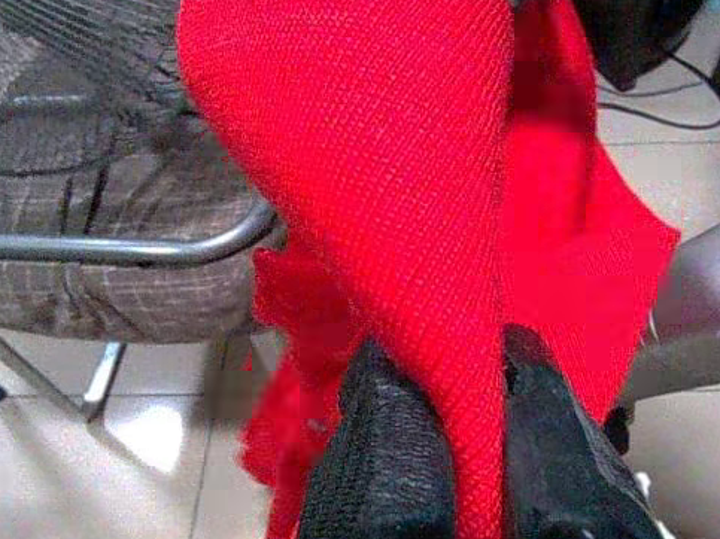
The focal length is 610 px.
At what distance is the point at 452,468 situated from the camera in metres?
0.062

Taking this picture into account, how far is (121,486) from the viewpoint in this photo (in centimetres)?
92.2

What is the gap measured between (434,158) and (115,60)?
1.716 ft

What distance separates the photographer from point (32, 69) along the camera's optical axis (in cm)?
51.9

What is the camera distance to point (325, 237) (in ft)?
0.231

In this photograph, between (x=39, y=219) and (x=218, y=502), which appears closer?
(x=39, y=219)

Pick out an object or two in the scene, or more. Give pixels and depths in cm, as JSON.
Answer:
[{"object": "plaid cushion", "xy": [84, 268], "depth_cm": 62.7}]

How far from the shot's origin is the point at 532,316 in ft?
0.384

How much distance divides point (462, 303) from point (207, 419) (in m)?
0.975

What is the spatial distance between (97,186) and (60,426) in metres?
0.493

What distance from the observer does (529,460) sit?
2.34 inches

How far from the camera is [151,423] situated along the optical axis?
3.209 feet

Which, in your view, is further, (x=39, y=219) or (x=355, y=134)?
(x=39, y=219)

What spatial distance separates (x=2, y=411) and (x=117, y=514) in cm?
28.2

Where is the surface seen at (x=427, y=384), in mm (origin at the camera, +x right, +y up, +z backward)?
(7, -13, -65)

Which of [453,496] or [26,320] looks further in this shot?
[26,320]

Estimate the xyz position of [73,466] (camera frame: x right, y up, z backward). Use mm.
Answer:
(-439, -305, -946)

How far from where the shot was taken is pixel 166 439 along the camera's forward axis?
0.961 m
